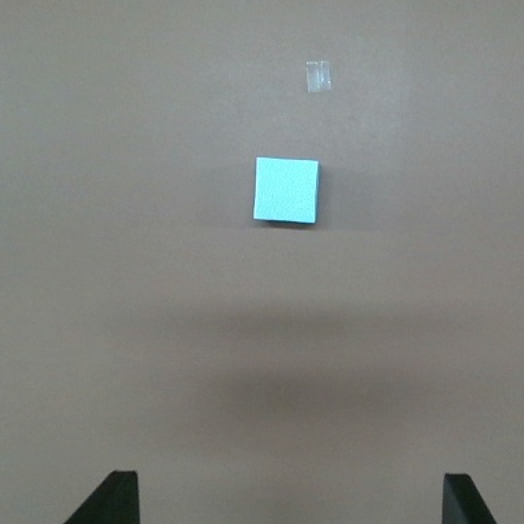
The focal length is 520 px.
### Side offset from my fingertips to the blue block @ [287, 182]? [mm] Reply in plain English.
Seen from the wrist camera, the blue block @ [287, 182] is offset from the fingertips by 28 mm to the left.

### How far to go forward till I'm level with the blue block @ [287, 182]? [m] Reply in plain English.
The forward distance from the fingertips along the approach axis to the blue block @ [287, 182] is 0.36 m.

